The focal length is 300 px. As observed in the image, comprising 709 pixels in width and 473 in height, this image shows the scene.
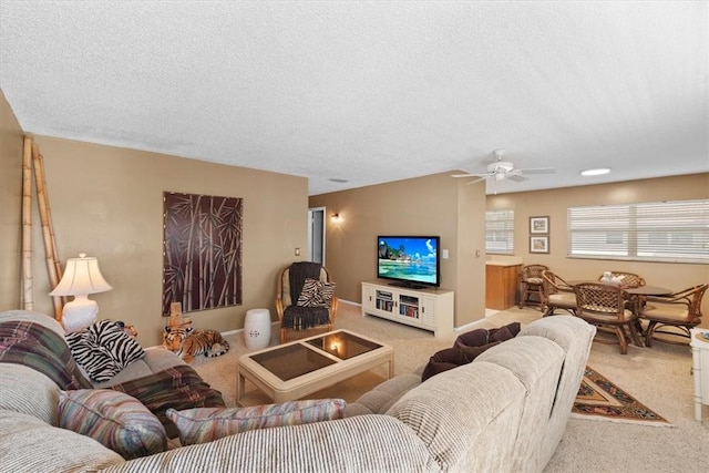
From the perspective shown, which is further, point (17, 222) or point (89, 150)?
point (89, 150)

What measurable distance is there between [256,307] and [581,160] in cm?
467

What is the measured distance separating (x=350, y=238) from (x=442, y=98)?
4038mm

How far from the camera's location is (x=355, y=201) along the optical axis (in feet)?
19.3

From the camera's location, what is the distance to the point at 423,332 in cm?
423

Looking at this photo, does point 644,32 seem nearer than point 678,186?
Yes

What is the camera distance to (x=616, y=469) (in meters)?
1.78

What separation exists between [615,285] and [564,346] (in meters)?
2.92

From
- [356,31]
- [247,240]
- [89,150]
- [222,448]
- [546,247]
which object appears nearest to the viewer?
[222,448]

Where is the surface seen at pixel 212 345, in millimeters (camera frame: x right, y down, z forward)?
(-1629, 1242, 3412)

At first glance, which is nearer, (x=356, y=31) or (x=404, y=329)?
(x=356, y=31)

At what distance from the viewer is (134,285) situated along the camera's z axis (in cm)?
338

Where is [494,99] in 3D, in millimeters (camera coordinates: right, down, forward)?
(999, -980, 2127)

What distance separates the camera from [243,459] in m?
0.61

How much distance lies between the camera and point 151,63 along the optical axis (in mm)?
1725

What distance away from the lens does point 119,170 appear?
10.8 feet

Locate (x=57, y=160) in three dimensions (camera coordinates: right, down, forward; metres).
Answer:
(-2.97, -0.76, 2.98)

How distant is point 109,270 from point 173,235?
28.1 inches

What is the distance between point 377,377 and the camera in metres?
2.79

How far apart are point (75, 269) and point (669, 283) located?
761 centimetres

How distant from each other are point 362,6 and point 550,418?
7.17ft

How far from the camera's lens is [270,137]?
2.98 metres

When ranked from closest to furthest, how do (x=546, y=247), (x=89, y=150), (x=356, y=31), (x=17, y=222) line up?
1. (x=356, y=31)
2. (x=17, y=222)
3. (x=89, y=150)
4. (x=546, y=247)
